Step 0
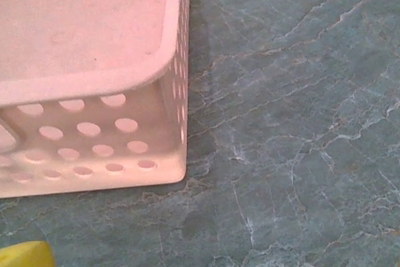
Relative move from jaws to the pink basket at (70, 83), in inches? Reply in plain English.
Head 1.8 in to the left, 1.5 in up and 1.2 in forward.
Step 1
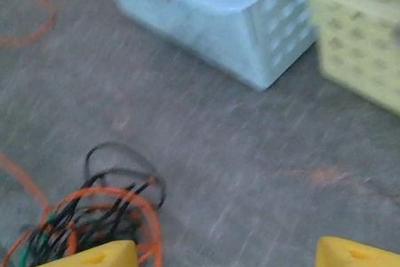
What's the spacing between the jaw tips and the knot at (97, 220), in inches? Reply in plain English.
About 5.7 in.
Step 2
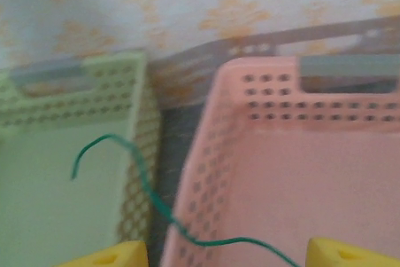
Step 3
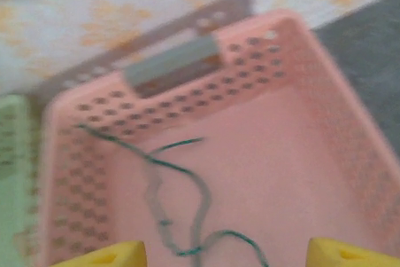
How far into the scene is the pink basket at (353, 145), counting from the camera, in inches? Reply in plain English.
Roughly 8.8 in from the viewpoint.
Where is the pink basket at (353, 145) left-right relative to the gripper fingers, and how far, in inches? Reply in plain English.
Estimate: 3.3 in to the right.
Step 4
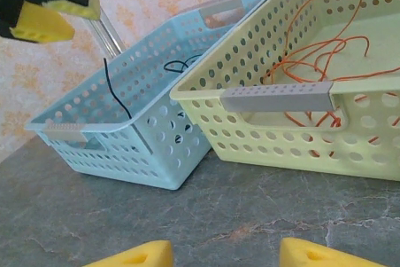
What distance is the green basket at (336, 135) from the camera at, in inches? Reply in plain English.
8.5 in or so.
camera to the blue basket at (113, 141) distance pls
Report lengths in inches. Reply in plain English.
About 11.5 in from the camera.
